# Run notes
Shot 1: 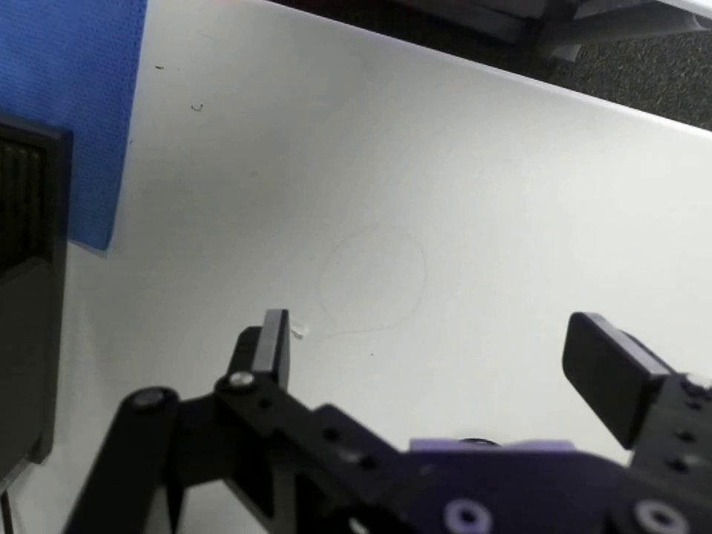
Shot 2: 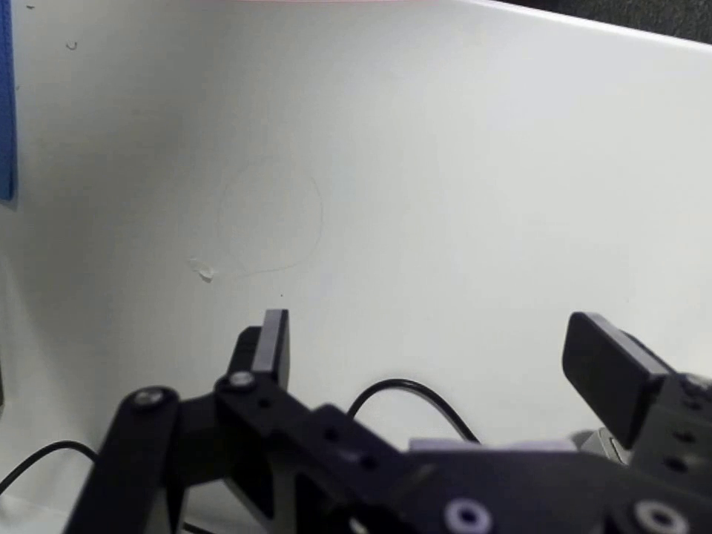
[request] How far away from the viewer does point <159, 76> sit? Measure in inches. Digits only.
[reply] 13.9
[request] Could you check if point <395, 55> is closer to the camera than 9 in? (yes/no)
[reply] No.
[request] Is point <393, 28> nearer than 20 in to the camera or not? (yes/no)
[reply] Yes.
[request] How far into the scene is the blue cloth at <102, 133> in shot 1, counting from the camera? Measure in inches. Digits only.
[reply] 14.5
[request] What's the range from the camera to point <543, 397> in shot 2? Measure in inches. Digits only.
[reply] 16.4
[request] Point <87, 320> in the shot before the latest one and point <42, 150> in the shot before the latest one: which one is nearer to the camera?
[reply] point <42, 150> in the shot before the latest one
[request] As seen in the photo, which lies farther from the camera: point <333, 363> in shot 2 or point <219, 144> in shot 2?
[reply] point <333, 363> in shot 2
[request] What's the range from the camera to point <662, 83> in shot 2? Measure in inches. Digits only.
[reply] 12.6
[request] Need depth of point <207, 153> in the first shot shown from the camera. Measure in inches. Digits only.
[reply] 14.7
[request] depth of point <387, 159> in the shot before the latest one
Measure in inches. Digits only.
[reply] 14.5
